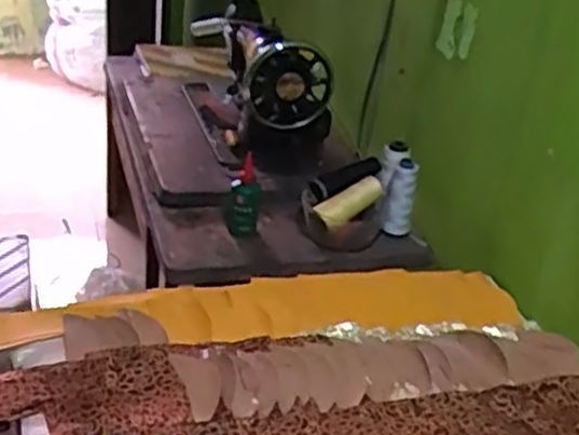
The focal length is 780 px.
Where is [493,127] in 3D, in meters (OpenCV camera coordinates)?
(0.289, -0.127, 1.109)

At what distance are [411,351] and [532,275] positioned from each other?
0.809ft

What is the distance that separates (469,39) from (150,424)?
0.733m

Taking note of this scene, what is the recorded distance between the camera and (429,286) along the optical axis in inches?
39.45

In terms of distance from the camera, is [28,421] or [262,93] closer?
[28,421]

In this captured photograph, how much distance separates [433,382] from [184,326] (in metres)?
0.284

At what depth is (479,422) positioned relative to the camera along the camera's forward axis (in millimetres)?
813

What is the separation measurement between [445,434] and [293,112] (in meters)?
0.587

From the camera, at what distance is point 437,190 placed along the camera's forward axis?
4.239 ft

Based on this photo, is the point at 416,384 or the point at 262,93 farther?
the point at 262,93

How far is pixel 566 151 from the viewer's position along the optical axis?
940 mm

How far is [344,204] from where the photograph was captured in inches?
44.56

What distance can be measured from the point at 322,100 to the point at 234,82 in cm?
34.4

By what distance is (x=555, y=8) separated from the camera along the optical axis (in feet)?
3.193

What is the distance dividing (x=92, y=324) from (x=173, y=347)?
4.11 inches

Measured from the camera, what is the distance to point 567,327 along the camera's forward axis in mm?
963

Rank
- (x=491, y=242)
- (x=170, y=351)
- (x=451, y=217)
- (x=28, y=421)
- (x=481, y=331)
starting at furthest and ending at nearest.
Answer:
(x=451, y=217)
(x=491, y=242)
(x=481, y=331)
(x=170, y=351)
(x=28, y=421)

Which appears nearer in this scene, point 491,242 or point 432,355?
point 432,355

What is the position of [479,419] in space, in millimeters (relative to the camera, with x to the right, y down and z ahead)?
(197, 209, 816)

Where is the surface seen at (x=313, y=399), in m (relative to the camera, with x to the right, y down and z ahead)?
(0.025, 0.190, 0.815)

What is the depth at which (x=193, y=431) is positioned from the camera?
2.497 ft

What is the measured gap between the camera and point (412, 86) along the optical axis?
1338 mm

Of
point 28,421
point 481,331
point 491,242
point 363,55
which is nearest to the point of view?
point 28,421
